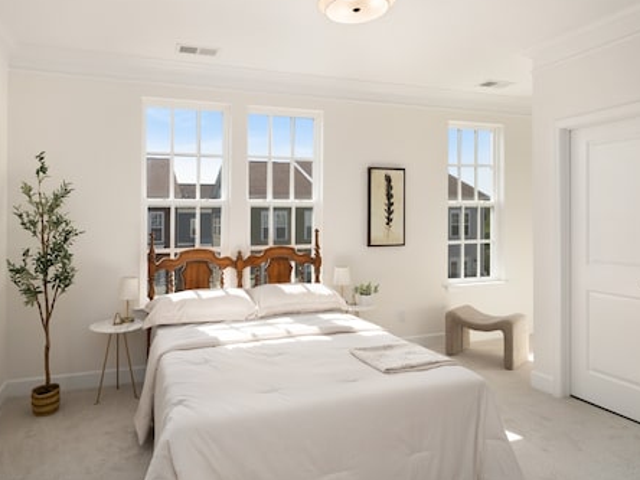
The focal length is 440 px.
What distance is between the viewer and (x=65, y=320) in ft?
11.6

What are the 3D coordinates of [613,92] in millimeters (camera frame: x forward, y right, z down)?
(3424, 2112, -1081)

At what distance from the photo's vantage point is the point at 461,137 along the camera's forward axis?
5345 mm

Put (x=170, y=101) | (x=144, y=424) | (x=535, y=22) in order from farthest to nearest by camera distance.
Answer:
(x=170, y=101) → (x=535, y=22) → (x=144, y=424)

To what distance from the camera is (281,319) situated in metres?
3.55

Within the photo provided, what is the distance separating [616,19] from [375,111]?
2.09m

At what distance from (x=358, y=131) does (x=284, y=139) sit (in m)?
0.81

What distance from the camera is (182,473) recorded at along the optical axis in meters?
1.77

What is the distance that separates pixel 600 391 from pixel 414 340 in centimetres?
171

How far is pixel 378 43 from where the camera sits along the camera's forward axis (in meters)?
3.51

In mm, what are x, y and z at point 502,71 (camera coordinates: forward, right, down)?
(4335, 1713, -1616)

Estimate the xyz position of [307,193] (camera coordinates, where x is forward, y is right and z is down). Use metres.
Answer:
(4.57, -0.15, -0.49)

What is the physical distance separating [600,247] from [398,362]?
6.95 ft

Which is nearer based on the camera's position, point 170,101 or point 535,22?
point 535,22

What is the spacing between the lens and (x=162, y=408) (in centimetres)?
224

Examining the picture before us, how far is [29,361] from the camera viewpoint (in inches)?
135

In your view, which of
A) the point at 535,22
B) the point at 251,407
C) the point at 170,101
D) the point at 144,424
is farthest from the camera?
the point at 170,101

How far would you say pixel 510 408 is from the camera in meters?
3.59

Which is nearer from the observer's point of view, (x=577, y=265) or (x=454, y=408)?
(x=454, y=408)

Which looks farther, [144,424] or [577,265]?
[577,265]

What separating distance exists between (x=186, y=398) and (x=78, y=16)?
2.62 m

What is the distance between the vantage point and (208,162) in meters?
4.10

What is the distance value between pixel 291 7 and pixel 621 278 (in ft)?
10.1
